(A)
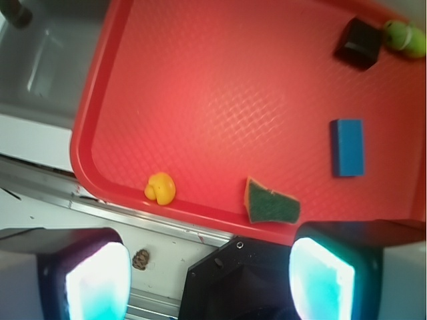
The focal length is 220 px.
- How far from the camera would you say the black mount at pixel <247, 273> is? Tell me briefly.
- About 0.217m.
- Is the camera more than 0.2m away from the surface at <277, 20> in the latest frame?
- yes
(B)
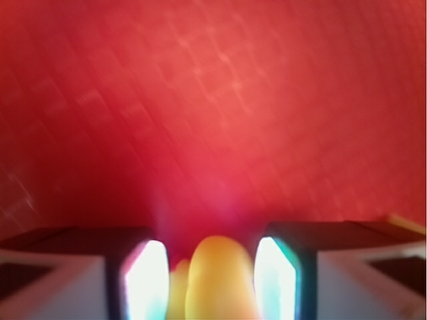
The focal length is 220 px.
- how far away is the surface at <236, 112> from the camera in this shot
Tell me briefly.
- 0.073m from the camera.
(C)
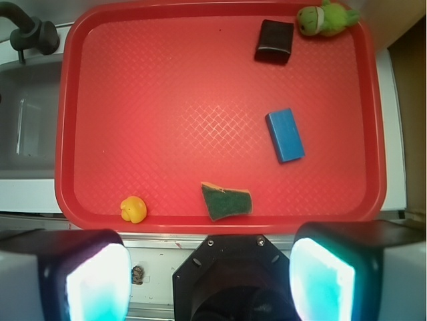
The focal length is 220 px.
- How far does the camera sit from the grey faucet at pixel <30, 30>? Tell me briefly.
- The camera is 0.287m from the grey faucet at pixel <30, 30>.
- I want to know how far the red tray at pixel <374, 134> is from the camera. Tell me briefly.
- 0.268m.
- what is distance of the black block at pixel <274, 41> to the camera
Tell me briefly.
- Close to 0.276m.
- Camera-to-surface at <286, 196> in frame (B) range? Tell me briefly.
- 0.084m.
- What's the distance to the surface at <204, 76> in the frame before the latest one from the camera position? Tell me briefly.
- I'd estimate 0.069m.
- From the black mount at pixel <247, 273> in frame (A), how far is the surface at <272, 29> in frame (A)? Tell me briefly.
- Estimated: 0.273m.
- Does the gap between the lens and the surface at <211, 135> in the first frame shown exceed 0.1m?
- yes
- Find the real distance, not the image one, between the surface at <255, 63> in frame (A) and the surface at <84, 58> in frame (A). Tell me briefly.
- The distance is about 0.209m.
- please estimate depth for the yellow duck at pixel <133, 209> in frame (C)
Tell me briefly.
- It's 0.261m away.
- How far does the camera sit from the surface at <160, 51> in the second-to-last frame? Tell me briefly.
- Its depth is about 0.066m.
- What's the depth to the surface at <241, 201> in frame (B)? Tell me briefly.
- I'd estimate 0.080m.
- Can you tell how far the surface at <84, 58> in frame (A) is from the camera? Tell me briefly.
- Depth: 0.263m.
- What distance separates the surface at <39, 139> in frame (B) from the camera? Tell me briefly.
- It's roughly 0.064m from the lens.
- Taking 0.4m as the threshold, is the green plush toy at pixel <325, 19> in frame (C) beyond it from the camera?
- no
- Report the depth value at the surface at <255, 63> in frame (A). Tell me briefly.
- 0.250m from the camera.
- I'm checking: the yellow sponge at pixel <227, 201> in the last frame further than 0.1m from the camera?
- yes
